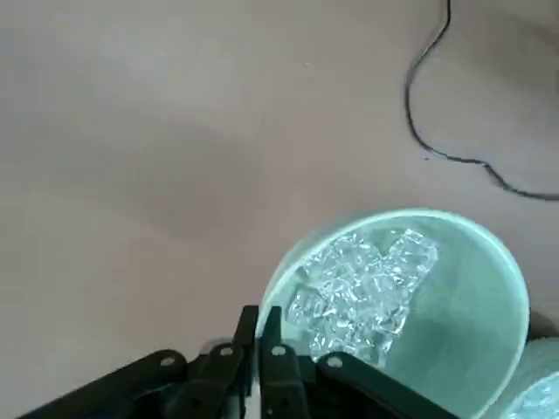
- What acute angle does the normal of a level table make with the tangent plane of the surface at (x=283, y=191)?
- 90°.
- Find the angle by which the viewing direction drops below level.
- 77°.
